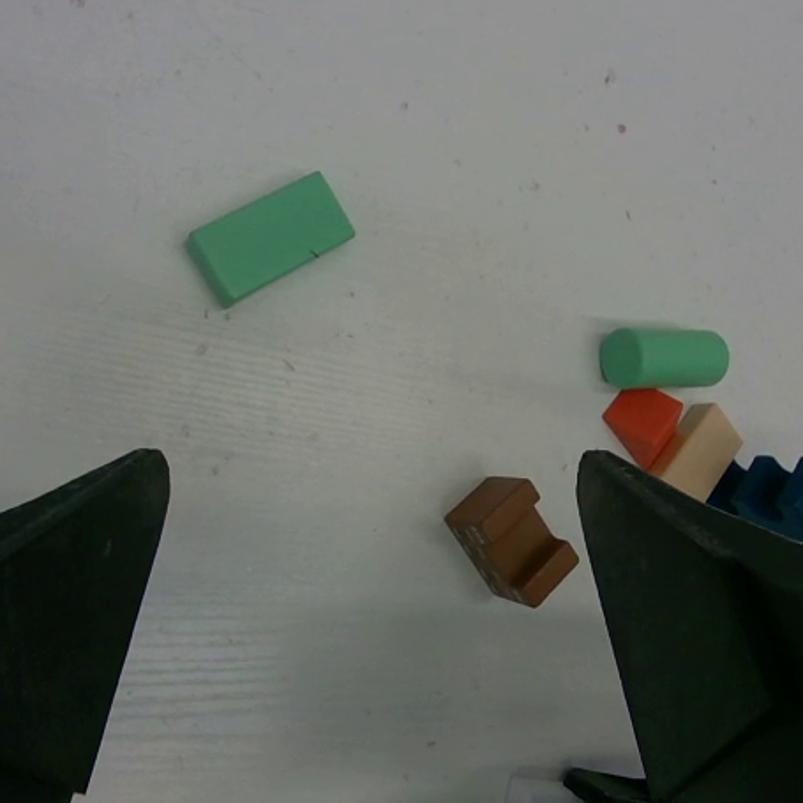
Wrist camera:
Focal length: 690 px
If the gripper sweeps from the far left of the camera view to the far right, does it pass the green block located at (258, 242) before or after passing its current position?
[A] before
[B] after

[A] before

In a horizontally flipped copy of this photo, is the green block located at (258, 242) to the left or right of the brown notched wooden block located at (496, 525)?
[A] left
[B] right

[B] right

